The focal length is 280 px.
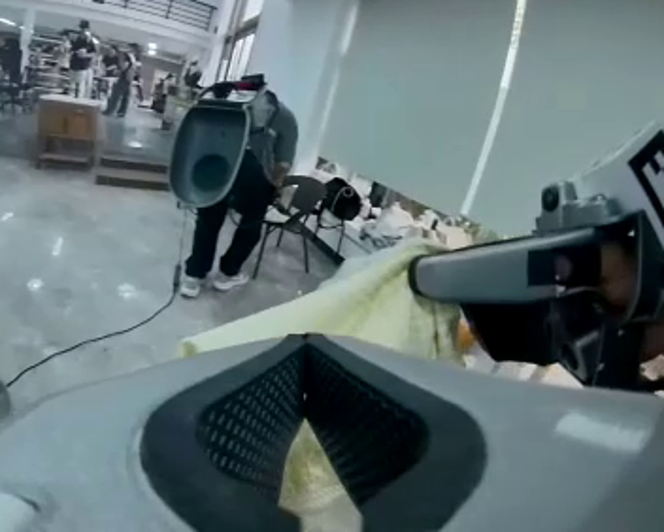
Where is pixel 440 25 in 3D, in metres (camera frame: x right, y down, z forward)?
(0.858, -1.718, 1.564)

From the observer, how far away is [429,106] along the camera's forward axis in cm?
178.2

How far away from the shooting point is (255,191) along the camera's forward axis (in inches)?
52.59

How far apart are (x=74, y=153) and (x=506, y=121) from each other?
3.91 meters

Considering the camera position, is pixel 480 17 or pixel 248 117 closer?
pixel 248 117

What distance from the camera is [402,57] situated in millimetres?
1869

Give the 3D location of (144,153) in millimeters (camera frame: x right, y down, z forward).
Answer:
(-2191, -1217, 2721)

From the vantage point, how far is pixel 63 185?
1918 mm

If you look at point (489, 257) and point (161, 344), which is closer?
point (489, 257)

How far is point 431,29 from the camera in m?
1.62

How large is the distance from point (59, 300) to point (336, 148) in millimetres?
2476

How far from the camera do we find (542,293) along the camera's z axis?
14.3cm

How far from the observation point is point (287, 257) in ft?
7.53

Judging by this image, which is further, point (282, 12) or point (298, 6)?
point (282, 12)

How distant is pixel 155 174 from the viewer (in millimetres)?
2631

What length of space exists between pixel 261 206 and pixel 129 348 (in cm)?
92.1

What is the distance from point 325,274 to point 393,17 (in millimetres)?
2301

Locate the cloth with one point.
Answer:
(319,465)
